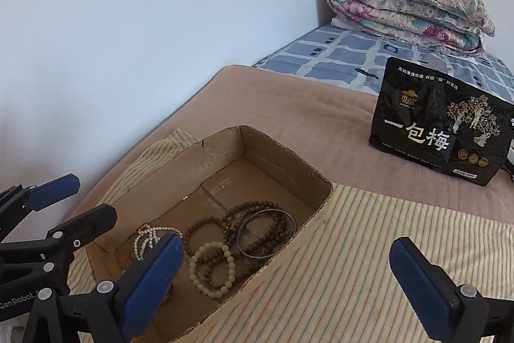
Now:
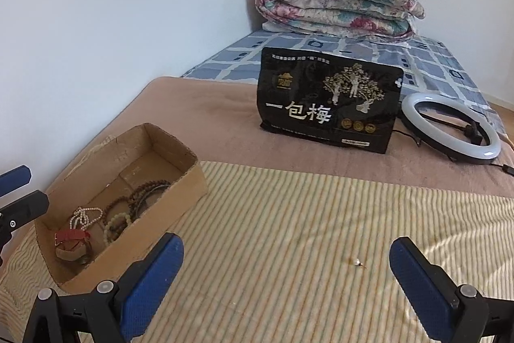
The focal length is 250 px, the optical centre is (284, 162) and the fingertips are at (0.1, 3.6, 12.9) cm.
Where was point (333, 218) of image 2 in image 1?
[455, 256]
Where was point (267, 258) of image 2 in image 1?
[400, 301]
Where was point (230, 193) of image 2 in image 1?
[352, 223]
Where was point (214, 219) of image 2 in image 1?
[338, 255]
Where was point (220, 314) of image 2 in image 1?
out of view
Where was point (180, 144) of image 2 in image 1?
[302, 162]
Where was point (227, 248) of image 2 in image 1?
[358, 290]
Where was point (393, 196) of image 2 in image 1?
[497, 233]
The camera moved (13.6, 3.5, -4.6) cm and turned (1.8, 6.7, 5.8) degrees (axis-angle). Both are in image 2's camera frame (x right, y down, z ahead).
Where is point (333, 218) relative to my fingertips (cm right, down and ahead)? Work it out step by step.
In image 1: (455, 256)
Lens distortion: too large to triangulate
Depth by eye ≈ 31.5 cm
Right of the camera ≈ 6.5 cm
Down from the camera ≈ 7.2 cm
From the fingertips = (right, down, depth) - fingertips = (6.5, 7.2, 31.5) - (0.1, 3.6, 12.9) = (6.4, 3.6, 18.6) cm
Between the fingers? no
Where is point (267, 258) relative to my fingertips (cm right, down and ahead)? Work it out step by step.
In image 1: (400, 301)
Lens distortion: too large to triangulate
Depth by eye ≈ 27.7 cm
Right of the camera ≈ -2.0 cm
Down from the camera ≈ 11.1 cm
From the fingertips = (right, down, depth) - fingertips = (-2.0, 11.1, 27.7) - (0.1, 3.6, 12.9) = (-2.1, 7.5, 14.8) cm
Between the fingers? no
